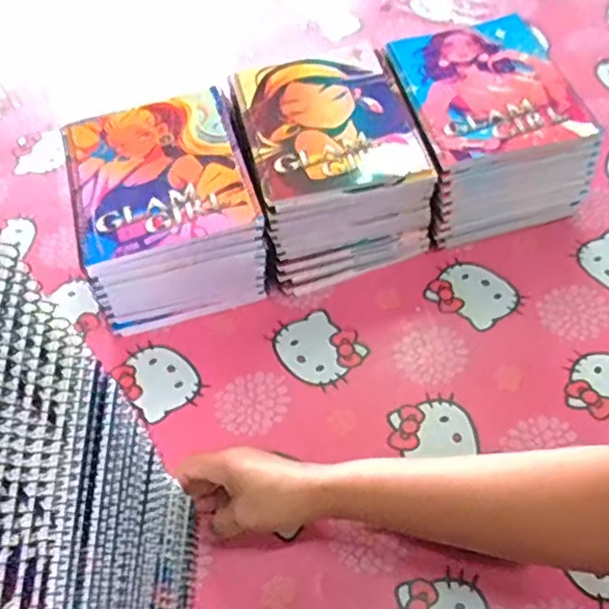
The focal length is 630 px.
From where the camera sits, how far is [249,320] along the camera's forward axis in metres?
0.627

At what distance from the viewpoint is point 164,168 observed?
1.951 feet

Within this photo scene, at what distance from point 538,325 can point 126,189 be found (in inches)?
15.75

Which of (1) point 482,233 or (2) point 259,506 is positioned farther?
(1) point 482,233

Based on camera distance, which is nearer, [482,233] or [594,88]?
[482,233]

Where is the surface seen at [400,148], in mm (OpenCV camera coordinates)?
(88, -139, 579)

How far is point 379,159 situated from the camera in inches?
22.61

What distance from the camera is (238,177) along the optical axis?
0.580m

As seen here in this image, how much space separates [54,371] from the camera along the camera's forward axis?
0.958 ft

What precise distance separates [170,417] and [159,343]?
0.083 m

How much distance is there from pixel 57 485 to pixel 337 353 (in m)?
0.347

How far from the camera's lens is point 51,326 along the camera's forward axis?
297 mm

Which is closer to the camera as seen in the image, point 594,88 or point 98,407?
point 98,407

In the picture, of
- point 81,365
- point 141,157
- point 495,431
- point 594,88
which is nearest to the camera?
point 81,365

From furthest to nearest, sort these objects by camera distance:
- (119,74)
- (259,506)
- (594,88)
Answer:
1. (119,74)
2. (594,88)
3. (259,506)

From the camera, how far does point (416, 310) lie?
1.997ft

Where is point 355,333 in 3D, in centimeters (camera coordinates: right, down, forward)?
(5.0, 2.9, 59.9)

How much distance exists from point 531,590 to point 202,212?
40.4 centimetres

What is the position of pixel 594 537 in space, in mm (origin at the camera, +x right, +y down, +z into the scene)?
(169, 136, 346)

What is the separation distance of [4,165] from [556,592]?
764mm

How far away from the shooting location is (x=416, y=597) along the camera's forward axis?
0.451 m

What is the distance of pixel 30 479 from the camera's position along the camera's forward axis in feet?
0.836

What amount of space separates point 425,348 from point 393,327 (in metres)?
0.038
